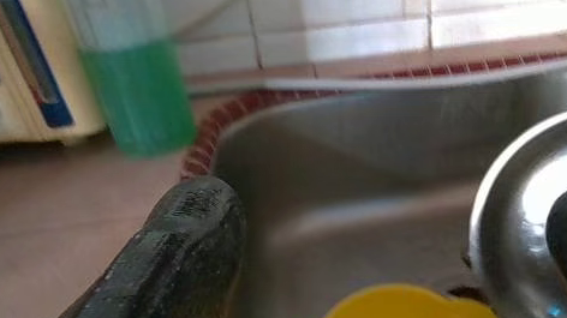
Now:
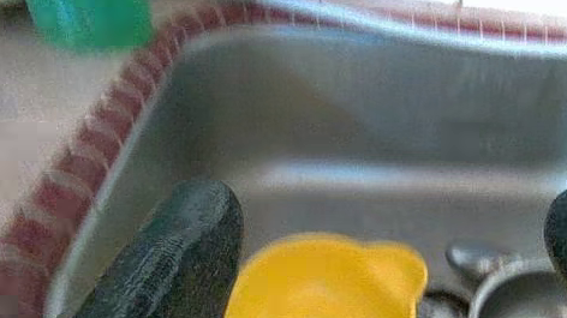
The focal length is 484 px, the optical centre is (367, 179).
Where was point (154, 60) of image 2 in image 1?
[202, 151]
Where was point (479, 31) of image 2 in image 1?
[448, 73]
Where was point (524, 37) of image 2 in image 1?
[486, 69]
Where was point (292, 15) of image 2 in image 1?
[296, 92]
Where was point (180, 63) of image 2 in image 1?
[221, 149]
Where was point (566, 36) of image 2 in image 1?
[521, 60]
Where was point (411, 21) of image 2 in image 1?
[391, 77]
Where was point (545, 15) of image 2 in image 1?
[503, 44]
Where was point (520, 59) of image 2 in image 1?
[487, 86]
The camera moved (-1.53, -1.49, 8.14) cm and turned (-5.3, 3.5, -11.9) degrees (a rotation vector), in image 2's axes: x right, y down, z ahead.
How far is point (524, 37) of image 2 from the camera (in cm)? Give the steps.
Same point in image 1: (486, 69)
Lens distortion: small
Without the rotation = (486, 69) rotated by (5.3, -3.5, 11.9) degrees = (482, 47)
Disparity in x = 482 - 524 = -42 px
Pixels from centre = 482 - 367 = 115 px
Depth = (focal length · move right - pixels from centre · move ahead) / disparity = (484 · (-1.53) - 115 · 8.14) / (-42) = (-740.52 - 936.1) / (-42) = -1676.62 / (-42) = 39.9 cm
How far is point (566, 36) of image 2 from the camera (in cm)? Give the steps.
Same point in image 1: (521, 60)
Lens distortion: small
Without the rotation = (521, 60) rotated by (5.3, -3.5, 11.9) degrees = (518, 46)
Disparity in x = 518 - 566 = -48 px
Pixels from centre = 518 - 367 = 151 px
Depth = (focal length · move right - pixels from centre · move ahead) / disparity = (484 · (-1.53) - 151 · 8.14) / (-48) = (-740.52 - 1229.14) / (-48) = -1969.66 / (-48) = 41.0 cm
